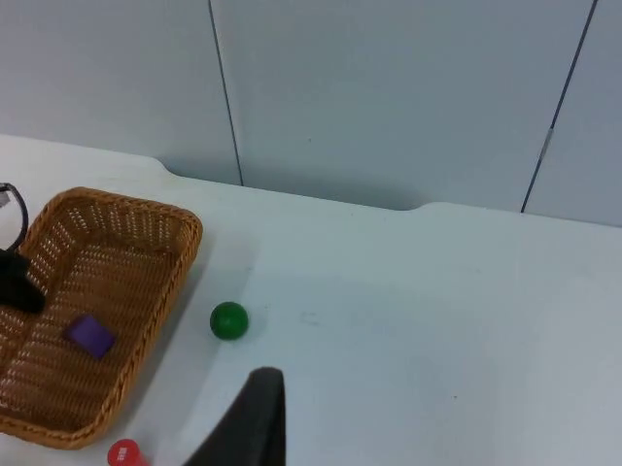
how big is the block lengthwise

Roughly 5.0cm at its longest.

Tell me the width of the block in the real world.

Around 3.0cm, I'd say.

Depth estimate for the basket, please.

It's 73.1cm away.

